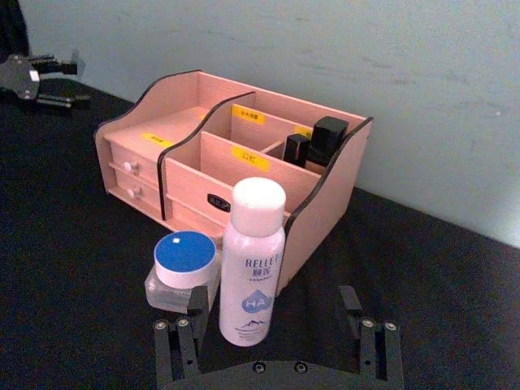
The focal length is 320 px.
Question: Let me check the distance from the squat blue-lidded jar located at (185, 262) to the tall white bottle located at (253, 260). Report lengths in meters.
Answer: 0.083 meters

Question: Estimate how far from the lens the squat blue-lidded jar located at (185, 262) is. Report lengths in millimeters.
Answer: 270 millimeters

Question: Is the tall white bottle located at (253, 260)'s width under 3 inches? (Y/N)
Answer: Y

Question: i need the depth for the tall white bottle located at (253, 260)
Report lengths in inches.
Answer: 8.3 inches

